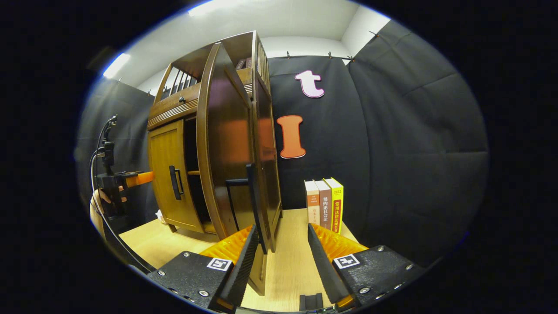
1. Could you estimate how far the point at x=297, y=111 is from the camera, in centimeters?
93.4 cm
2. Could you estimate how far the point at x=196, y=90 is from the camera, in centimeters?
41.9 cm
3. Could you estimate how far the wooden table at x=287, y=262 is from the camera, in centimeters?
37.3 cm
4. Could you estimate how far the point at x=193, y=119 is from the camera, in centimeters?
43.2 cm
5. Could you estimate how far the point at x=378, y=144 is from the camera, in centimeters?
79.9 cm
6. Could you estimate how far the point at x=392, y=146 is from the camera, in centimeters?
67.8 cm
